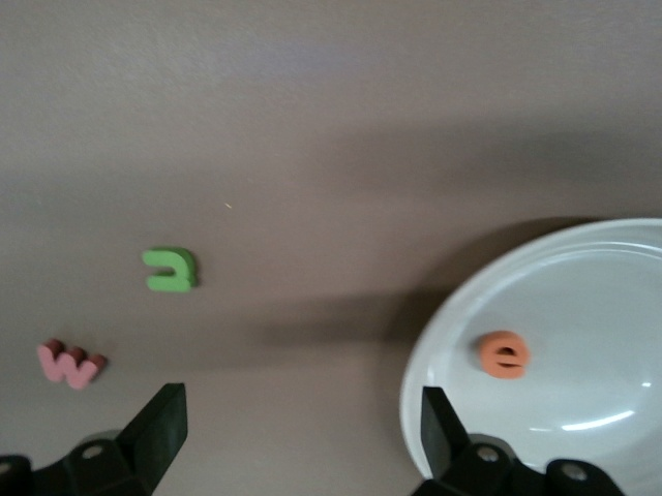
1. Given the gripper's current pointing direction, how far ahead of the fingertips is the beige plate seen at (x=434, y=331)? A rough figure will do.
The beige plate seen at (x=434, y=331) is 0.03 meters ahead.
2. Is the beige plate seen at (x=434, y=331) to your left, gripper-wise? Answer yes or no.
No
